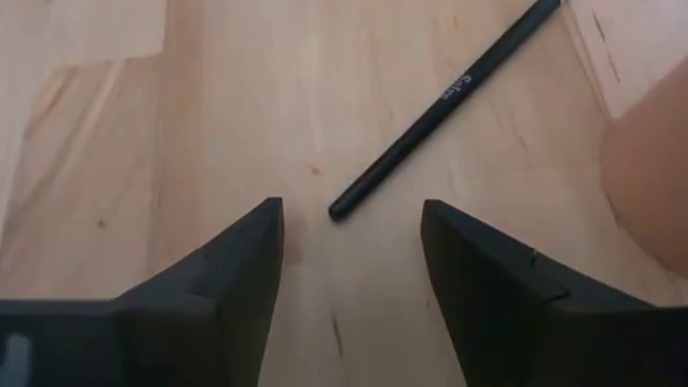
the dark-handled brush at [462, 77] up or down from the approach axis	up
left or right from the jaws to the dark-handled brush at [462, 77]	right
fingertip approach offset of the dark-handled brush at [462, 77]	3.4 centimeters
